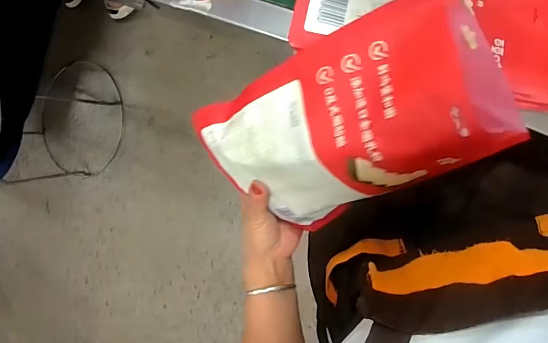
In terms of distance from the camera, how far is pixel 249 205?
43.4 cm

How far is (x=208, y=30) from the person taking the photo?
1.084m

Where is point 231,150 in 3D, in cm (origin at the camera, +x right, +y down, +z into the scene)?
(-4.1, -1.9, 40.3)

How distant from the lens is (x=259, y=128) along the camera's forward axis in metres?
0.367

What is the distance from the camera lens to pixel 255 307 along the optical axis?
463mm

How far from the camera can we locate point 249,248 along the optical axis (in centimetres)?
46.0

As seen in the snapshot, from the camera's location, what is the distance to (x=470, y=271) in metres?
0.266

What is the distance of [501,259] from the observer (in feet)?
0.865

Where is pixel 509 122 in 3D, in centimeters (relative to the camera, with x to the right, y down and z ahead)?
(17.9, -3.6, 28.3)

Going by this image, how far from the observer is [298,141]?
33.5 centimetres

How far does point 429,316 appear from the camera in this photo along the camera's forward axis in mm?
244

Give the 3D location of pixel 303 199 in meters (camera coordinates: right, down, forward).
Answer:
(0.028, 0.027, 0.398)
